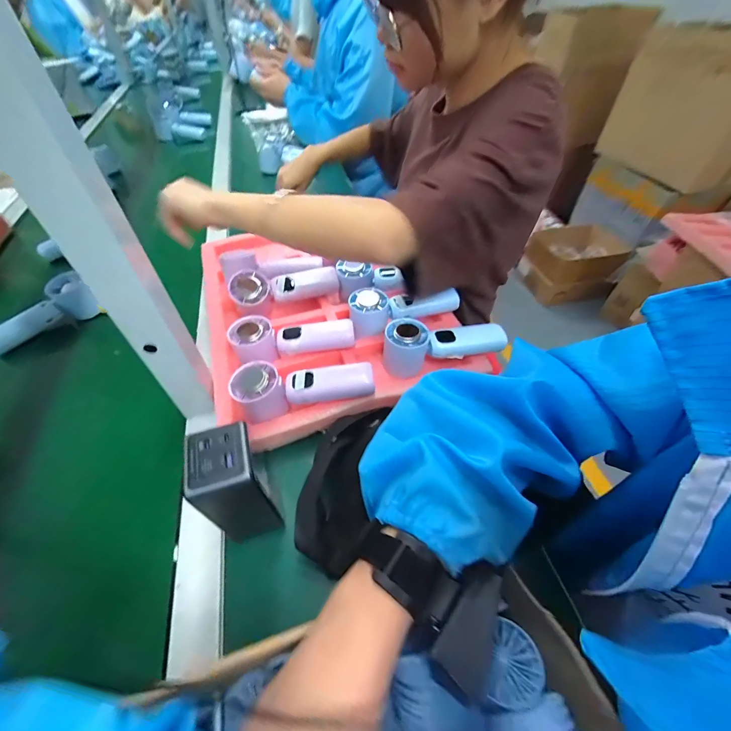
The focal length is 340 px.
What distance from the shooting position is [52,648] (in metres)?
0.368

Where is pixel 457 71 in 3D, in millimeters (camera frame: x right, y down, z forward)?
(112, -360, 416)

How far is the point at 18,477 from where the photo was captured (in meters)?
0.432

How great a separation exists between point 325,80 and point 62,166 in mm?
997

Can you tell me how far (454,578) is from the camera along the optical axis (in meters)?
0.222

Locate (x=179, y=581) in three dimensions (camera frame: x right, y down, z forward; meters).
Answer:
(-0.169, 0.196, 0.309)

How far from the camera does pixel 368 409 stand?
394mm

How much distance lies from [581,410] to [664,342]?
76mm

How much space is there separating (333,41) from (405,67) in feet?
2.154

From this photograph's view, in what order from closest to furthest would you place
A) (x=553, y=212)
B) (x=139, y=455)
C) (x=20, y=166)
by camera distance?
(x=20, y=166) < (x=139, y=455) < (x=553, y=212)

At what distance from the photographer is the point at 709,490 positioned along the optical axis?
165 millimetres

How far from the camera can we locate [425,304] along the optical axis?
47.6 centimetres

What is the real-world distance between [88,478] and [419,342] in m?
0.494

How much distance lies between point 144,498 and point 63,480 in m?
0.101

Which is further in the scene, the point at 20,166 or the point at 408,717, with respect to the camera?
the point at 408,717

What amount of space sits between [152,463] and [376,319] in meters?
0.410

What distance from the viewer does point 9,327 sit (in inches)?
18.73

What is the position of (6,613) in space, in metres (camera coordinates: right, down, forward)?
(-0.385, 0.266, 0.365)

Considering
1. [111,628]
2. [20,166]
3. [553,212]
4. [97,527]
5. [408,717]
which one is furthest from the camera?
[553,212]

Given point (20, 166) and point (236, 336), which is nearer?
point (20, 166)

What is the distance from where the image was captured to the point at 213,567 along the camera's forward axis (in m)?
0.317

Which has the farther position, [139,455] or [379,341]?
[139,455]

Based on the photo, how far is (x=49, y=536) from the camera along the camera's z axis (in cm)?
42.5
